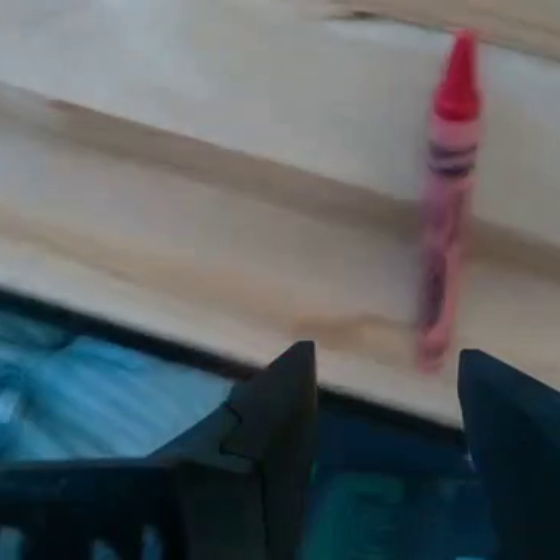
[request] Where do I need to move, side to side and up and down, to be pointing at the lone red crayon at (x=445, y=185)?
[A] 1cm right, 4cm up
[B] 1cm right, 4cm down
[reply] A
